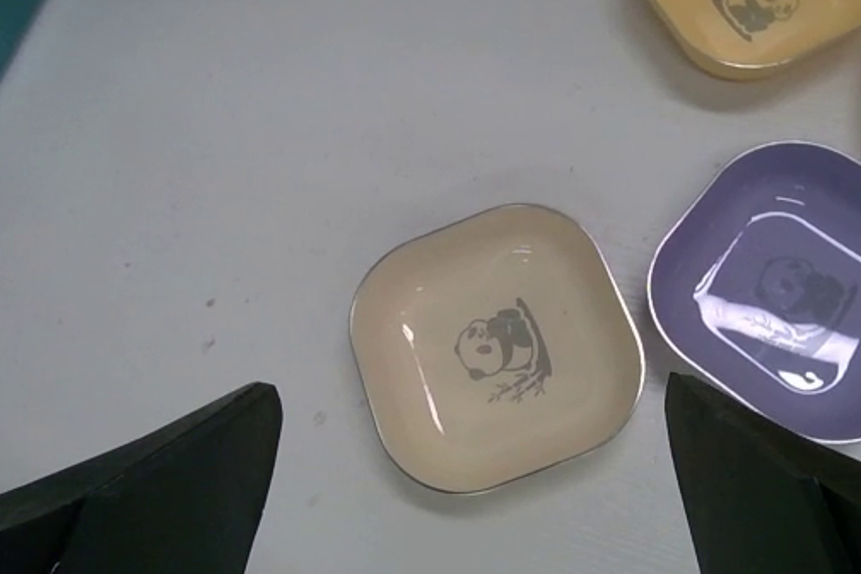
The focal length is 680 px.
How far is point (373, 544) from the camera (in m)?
0.365
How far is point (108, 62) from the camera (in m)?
0.497
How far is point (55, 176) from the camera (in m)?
0.473
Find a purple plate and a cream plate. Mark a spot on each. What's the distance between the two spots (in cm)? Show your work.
Purple plate: at (812, 286), depth ≈ 36.9 cm
Cream plate: at (497, 349), depth ≈ 38.5 cm
Difference in the image plane ≈ 17.6 cm
Depth difference = 38.5 - 36.9 = 1.6 cm
Straight-line distance = sqrt(difference in the image plane^2 + depth difference^2) = sqrt(17.6^2 + 1.6^2) = 17.7 cm
